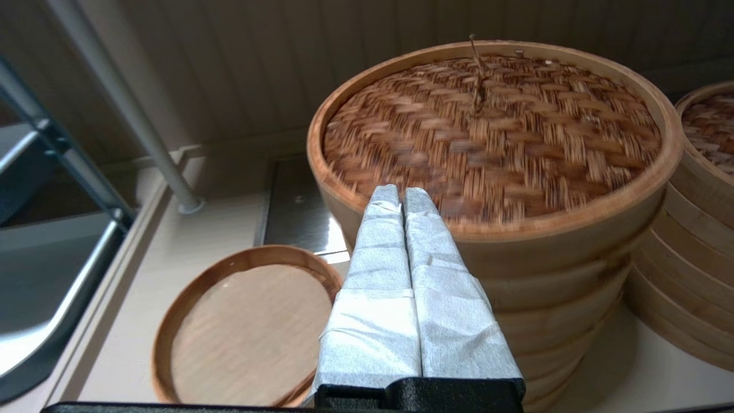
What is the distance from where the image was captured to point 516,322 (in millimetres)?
252

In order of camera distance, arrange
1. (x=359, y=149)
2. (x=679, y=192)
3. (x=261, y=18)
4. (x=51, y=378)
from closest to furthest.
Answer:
(x=359, y=149), (x=679, y=192), (x=51, y=378), (x=261, y=18)

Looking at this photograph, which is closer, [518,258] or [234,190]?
[518,258]

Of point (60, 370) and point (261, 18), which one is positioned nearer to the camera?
point (60, 370)

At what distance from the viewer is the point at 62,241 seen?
763 mm

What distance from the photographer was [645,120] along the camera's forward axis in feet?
0.842

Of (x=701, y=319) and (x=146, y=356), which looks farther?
(x=146, y=356)

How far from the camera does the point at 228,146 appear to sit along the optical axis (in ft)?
2.922

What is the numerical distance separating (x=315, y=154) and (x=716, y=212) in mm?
372

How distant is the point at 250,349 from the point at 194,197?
413mm

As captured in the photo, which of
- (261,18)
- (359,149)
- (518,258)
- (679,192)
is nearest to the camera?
(518,258)

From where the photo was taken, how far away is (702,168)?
0.336 meters

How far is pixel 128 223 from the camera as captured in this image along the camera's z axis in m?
0.750

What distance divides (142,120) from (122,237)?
245mm

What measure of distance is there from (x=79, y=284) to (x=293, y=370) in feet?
1.362

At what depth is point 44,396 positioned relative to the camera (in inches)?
19.84

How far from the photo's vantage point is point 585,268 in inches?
8.64

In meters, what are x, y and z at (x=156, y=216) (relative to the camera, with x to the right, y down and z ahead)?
(-0.438, 0.009, 0.767)

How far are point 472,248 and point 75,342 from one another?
64.1cm

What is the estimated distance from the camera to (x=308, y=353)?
48.2 centimetres

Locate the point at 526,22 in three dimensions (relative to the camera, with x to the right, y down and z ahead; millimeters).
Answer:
(305, -367, 713)

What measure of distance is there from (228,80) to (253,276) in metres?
0.443

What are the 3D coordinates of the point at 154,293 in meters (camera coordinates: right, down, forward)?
(-0.367, 0.139, 0.637)
